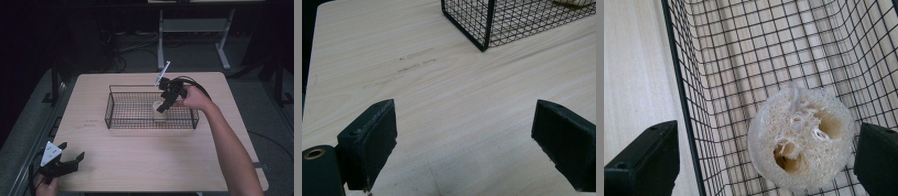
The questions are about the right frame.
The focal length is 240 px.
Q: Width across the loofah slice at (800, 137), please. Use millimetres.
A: Roughly 61 millimetres
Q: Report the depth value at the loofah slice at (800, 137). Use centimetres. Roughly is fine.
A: Roughly 14 centimetres
